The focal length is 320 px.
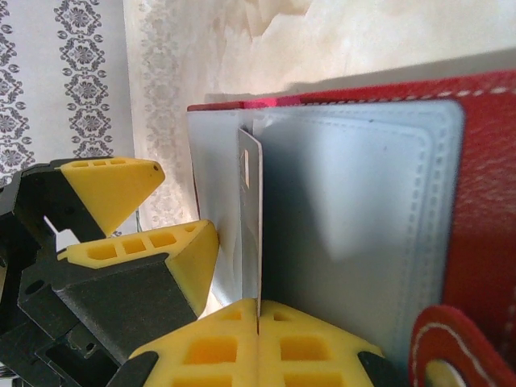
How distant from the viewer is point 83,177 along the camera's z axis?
0.674 feet

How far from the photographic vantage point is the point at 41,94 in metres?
0.54

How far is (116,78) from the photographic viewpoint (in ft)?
1.91

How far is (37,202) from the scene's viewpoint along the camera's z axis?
19.5cm

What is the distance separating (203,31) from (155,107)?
0.17 metres

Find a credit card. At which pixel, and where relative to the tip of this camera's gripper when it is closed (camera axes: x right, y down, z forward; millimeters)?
[252,209], offset (-3, -31, 9)

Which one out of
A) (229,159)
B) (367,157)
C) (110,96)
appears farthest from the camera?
(110,96)

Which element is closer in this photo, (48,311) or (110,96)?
(48,311)

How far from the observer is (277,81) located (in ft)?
0.34

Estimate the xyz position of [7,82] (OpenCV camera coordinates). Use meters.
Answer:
(-0.417, -0.191, 0.521)

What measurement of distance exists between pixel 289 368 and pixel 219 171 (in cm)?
10.1

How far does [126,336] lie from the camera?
0.387 ft

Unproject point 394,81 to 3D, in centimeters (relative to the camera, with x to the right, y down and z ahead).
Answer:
(2.7, -2.3, 6.3)

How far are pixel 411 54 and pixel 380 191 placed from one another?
27 millimetres

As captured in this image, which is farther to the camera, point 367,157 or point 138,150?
point 138,150

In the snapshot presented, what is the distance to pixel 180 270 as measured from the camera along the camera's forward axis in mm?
123

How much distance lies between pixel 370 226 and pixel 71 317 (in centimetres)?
10.5

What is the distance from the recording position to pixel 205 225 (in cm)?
14.5
